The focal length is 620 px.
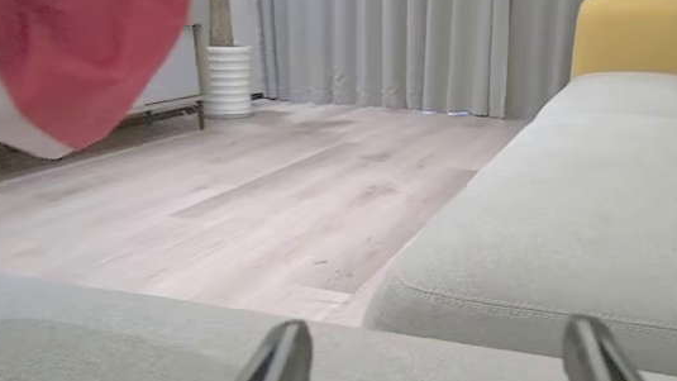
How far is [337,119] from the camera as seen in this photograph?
3.49 m

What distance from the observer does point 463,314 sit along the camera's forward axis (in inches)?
21.65

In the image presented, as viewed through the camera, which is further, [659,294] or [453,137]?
[453,137]

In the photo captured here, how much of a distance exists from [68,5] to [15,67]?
0.04 m

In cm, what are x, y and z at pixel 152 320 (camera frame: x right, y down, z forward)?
(-12.4, 8.8, 42.9)

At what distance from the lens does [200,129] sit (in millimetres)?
3273

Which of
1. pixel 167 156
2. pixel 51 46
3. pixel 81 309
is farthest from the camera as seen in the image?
pixel 167 156

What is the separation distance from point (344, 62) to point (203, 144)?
136.6 centimetres

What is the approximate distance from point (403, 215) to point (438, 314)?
4.378 ft

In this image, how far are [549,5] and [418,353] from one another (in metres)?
3.42

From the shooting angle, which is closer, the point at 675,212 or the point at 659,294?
the point at 659,294

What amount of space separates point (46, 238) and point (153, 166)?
0.81 metres

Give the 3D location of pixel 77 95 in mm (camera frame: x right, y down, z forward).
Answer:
(-138, -49, 366)

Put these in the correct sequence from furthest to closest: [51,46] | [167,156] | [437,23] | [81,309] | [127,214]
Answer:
[437,23], [167,156], [127,214], [81,309], [51,46]

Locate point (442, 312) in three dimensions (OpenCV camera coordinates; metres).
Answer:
(0.095, 0.111, 0.559)

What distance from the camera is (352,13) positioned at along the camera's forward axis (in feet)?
12.80

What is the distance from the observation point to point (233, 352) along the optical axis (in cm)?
38.0

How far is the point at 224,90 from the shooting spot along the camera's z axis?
11.456ft

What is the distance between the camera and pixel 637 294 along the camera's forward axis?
0.51 meters

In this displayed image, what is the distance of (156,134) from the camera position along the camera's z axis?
3150 mm

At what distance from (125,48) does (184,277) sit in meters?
1.18

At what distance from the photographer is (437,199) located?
2.04m

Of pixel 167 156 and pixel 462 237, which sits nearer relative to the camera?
pixel 462 237
